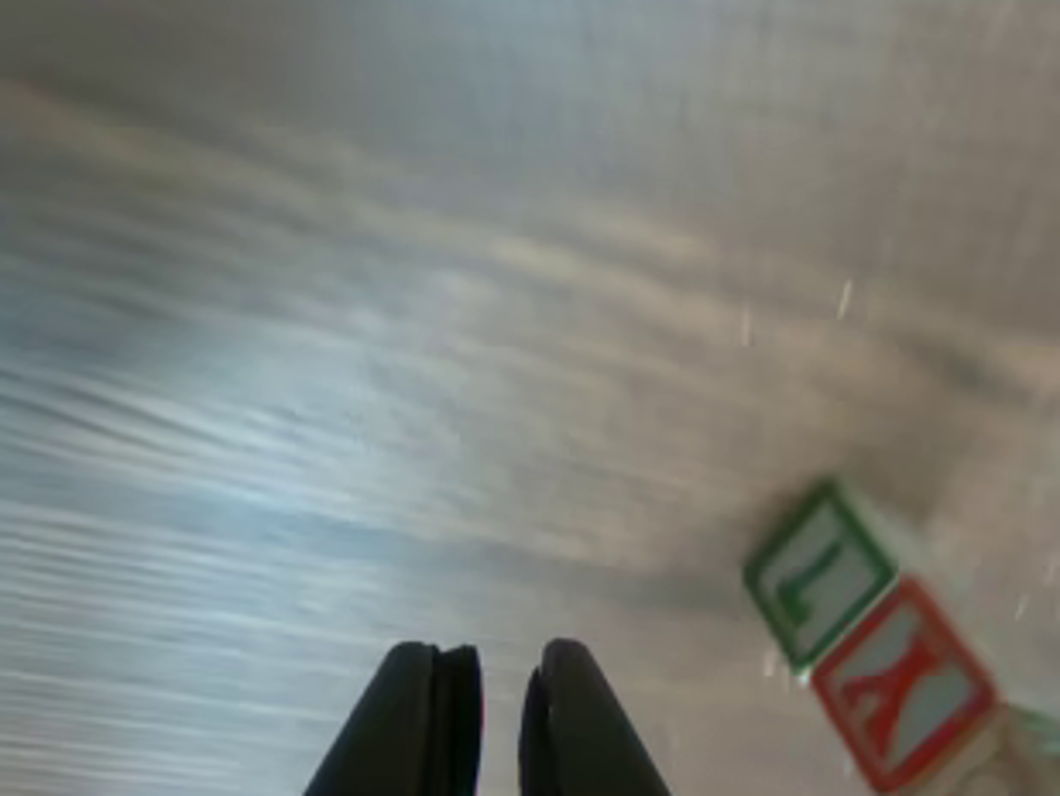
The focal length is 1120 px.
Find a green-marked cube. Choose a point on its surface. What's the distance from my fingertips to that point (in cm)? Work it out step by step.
Where the fingertips would meet: at (452, 703), depth: about 9.5 cm
Green-marked cube: at (821, 567), depth: about 22.8 cm
Ahead = object depth - fingertip depth = 22.8 - 9.5 = 13.3 cm
Right of the fingertips: about 7.4 cm
Down from the fingertips: about 1.9 cm
Distance = sqrt(ahead^2 + right^2 + down^2) = sqrt(13.3^2 + 7.4^2 + 1.9^2) = 15.3 cm
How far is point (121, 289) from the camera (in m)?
0.193
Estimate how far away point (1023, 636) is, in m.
0.269
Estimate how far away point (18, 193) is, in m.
0.182
